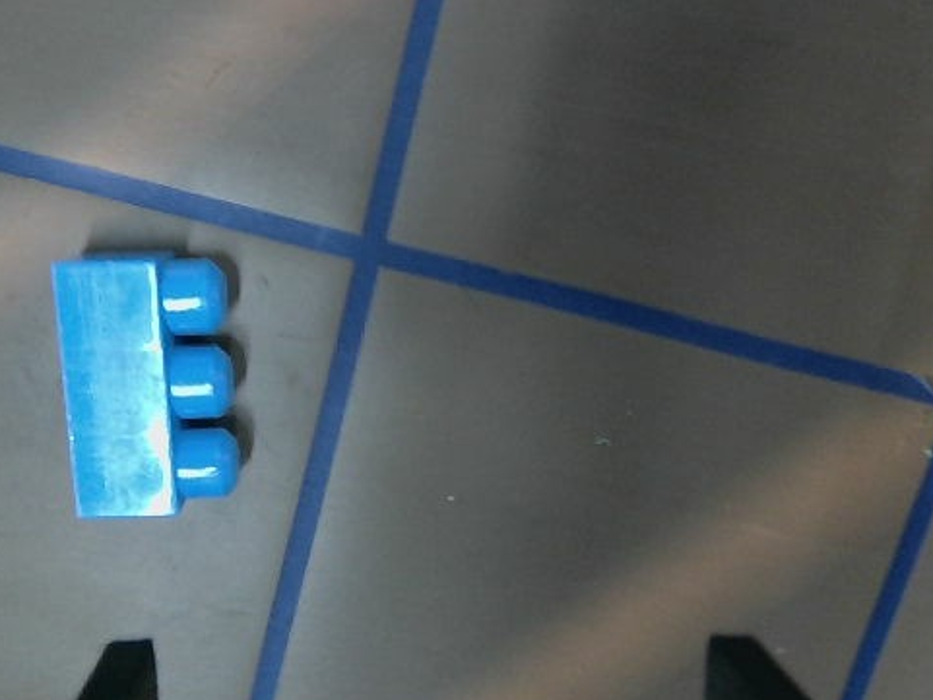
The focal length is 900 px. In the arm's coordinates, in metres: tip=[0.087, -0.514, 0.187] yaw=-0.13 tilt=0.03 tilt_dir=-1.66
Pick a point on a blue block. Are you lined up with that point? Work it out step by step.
Blue block: at (138, 384)
Spot straight below the gripper: (400, 398)
Offset right in the picture ≈ -0.094 m
Offset up in the picture ≈ 0.015 m
Picture right, in the arm's axes = (cos(yaw), sin(yaw)) = (cos(-0.13), sin(-0.13)) = (0.992, -0.130)
Picture up, in the arm's axes = (-sin(yaw), cos(yaw)) = (0.130, 0.992)
Move = offset right · picture right + offset up · picture up = -0.094 · (0.992, -0.130) + 0.015 · (0.130, 0.992) = (-0.091, 0.027) m
Target = tip + move = (0.087, -0.514) + (-0.091, 0.027) = (-0.004, -0.487) m
Distance to move = √((-0.091)² + 0.027²) = 0.095 m
Lined up (within 0.02 m)? 0.095 ≥ 0.02, so no
